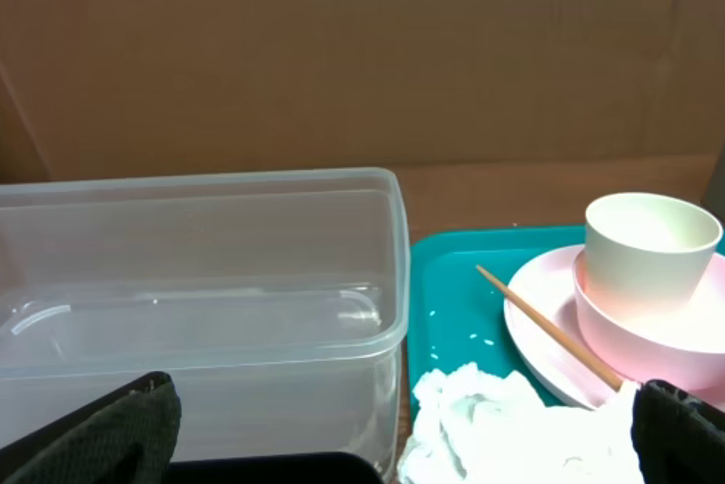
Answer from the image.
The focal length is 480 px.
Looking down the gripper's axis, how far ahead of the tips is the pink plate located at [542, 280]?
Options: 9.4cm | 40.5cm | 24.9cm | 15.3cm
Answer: 24.9cm
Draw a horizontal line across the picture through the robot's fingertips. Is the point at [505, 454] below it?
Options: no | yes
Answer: yes
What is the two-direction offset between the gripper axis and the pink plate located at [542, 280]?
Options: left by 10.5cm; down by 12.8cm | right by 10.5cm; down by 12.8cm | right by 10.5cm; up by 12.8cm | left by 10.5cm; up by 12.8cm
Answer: right by 10.5cm; down by 12.8cm
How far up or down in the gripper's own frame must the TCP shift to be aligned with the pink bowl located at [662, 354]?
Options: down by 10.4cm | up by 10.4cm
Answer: down by 10.4cm
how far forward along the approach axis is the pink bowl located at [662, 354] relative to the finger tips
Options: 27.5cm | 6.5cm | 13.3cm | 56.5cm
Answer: 13.3cm
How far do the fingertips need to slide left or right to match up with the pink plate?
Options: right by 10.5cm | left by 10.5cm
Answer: right by 10.5cm
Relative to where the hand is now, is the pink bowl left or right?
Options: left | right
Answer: right
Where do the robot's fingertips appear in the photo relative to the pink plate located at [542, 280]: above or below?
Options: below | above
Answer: below
